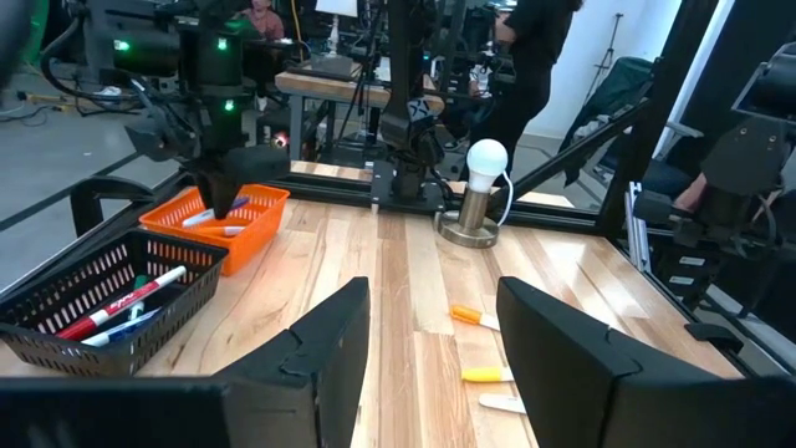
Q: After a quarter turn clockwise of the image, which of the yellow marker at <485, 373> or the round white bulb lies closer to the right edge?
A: the round white bulb
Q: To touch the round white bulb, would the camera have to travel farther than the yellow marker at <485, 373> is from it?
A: yes
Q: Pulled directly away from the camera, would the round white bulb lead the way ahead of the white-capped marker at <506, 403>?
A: yes
